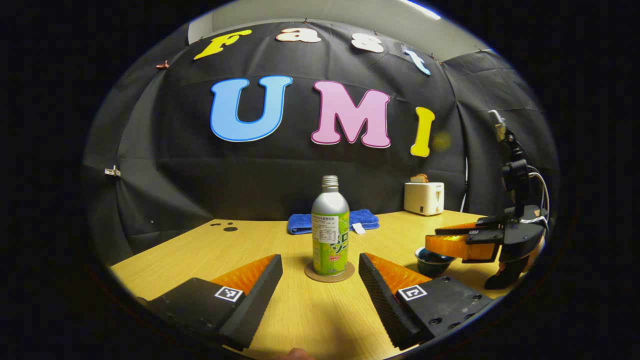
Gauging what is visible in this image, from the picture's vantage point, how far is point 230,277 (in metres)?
0.09

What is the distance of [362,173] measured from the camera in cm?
69.3

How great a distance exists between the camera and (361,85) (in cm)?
60.2

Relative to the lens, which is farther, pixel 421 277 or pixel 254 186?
pixel 254 186

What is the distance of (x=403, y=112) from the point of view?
0.68 m

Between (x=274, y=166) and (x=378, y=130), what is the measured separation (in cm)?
48.9

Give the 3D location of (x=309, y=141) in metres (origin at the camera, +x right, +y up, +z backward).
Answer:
(-0.040, 0.184, -0.608)

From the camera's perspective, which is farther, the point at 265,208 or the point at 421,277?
the point at 265,208

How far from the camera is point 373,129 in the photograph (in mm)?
654

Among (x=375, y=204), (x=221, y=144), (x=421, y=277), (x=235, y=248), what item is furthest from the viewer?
(x=375, y=204)

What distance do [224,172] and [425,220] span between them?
2.941ft

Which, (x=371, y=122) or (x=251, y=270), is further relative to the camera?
(x=371, y=122)

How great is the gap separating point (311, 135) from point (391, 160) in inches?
16.02

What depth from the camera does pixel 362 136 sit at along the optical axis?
0.65 metres

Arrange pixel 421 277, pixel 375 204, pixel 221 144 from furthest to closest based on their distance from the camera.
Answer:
pixel 375 204, pixel 221 144, pixel 421 277

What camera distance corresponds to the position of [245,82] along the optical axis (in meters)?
0.49

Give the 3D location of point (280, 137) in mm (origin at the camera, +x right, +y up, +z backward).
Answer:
(-148, 200, -578)

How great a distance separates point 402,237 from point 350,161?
1.329 ft

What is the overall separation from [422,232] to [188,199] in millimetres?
941

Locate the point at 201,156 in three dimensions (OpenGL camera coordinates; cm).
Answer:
(-47.7, 12.4, -51.3)

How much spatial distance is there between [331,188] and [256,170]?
416 millimetres

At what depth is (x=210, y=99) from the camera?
46.6cm

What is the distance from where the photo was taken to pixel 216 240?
40.1cm
